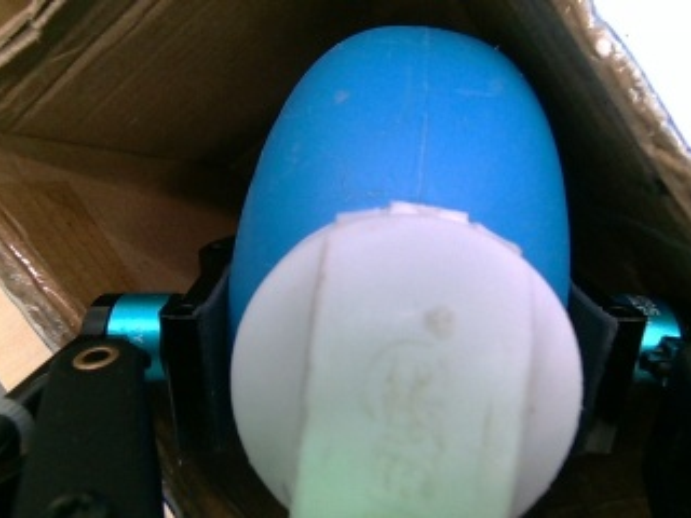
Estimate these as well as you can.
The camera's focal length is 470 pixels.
Operator: Between the white cap seen at (404, 367) and the spot at pixel (640, 180), what's the distance, in centimetres?
Robot: approx. 5.2 cm
Operator: Between the spot at pixel (588, 87) and the spot at pixel (651, 171), what's the distance, in centimetres?
Robot: approx. 1.7 cm
Operator: Between the spot at pixel (39, 264) and the spot at pixel (48, 227), what's the distance, in centimetres?
Robot: approx. 1.0 cm
Operator: Between the spot at pixel (134, 402) and the spot at pixel (11, 201), what's the distance, in centimetres?
Robot: approx. 5.2 cm
Operator: Work out how far the white cap seen at (404, 367) is from the camera's viewpoint. I need it in centimetres.
Robot: approx. 5.7 cm
Operator: Estimate depth: the spot at pixel (134, 402). I need it in centimetres.
Robot: approx. 6.2 cm
Operator: The spot at pixel (651, 171) nearer to the lens than the spot at pixel (48, 227)? (yes/no)
Robot: yes
Operator: Find the depth of the spot at pixel (588, 87). I need it in centimetres.
Robot: approx. 7.5 cm
